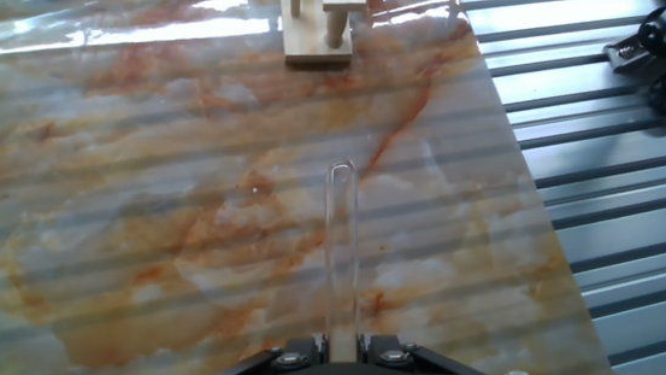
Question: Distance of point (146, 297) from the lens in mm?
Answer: 425 millimeters

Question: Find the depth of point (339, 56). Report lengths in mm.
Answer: 509 millimeters

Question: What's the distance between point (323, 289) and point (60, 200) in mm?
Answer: 222 millimeters

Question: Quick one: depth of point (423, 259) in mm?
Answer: 455 millimeters

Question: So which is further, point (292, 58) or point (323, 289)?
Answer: point (292, 58)

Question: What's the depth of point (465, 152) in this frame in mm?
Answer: 496 millimeters

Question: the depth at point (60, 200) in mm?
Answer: 447 millimeters

